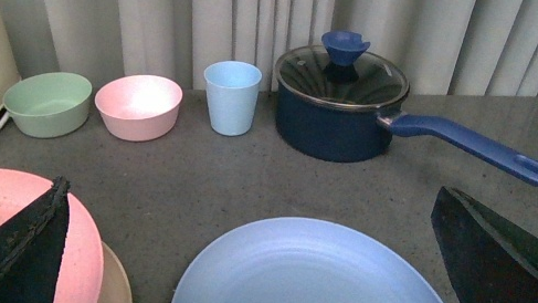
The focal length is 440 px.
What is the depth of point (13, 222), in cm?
8.3
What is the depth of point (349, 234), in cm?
42.1
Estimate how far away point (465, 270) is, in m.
0.088
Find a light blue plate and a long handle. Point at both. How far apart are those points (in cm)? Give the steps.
Light blue plate: at (288, 288), depth ≈ 39.1 cm
Long handle: at (405, 125), depth ≈ 49.6 cm
Offset in the image plane ≈ 20.5 cm
Depth offset = 49.6 − 39.1 = 10.5 cm
Total distance = √(offset in the image plane² + depth offset²) = √(20.5² + 10.5²) = 23.0 cm
